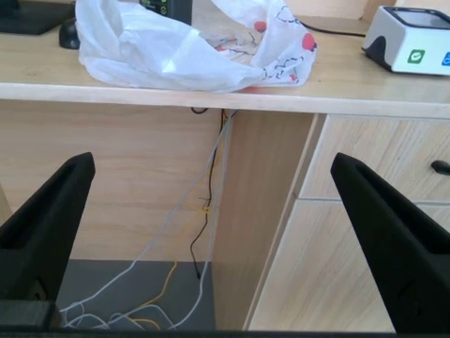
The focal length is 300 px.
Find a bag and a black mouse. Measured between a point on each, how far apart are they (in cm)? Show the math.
Bag: pixel (143, 51), depth: about 23.9 cm
Black mouse: pixel (68, 36), depth: about 42.5 cm
Offset in the image plane: about 16.8 cm
Depth offset = 42.5 - 23.9 = 18.6 cm
Straight-line distance = sqrt(offset in the image plane^2 + depth offset^2) = sqrt(16.8^2 + 18.6^2) = 25.1 cm
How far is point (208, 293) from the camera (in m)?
1.120
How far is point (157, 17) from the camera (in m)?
0.226
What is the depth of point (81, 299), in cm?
110.4
